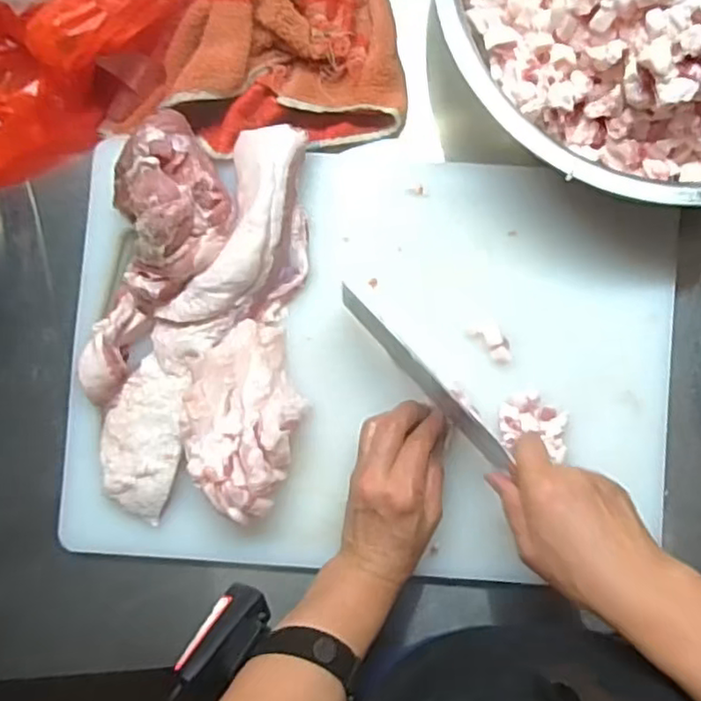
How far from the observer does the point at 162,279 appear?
0.49 metres

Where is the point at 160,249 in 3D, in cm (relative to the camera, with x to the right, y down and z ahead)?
(-13.6, -7.5, 48.0)

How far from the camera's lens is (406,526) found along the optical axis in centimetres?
45.6

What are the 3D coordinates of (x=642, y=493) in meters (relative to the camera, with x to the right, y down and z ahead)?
(0.232, 0.112, 0.492)

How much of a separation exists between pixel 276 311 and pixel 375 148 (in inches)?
6.09

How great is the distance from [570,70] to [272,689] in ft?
1.44

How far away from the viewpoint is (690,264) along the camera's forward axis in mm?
581

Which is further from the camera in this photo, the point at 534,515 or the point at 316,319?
the point at 316,319

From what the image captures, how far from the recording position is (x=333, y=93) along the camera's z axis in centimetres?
51.3

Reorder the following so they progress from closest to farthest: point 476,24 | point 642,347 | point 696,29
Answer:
point 696,29, point 476,24, point 642,347

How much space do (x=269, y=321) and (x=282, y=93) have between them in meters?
0.18

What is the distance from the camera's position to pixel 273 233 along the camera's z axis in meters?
0.50

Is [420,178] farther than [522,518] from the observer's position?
Yes

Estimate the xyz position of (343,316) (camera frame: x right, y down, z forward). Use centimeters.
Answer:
(-0.3, -2.9, 52.4)

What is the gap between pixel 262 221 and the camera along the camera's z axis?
499 millimetres

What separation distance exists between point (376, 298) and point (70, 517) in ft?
0.97

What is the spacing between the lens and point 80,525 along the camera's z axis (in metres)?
0.53

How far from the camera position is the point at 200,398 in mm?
506

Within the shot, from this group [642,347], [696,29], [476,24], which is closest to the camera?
[696,29]

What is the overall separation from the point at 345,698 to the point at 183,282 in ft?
1.00

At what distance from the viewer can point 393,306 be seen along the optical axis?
52.5 centimetres

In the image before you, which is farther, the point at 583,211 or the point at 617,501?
the point at 583,211

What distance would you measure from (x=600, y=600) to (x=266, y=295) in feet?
1.04
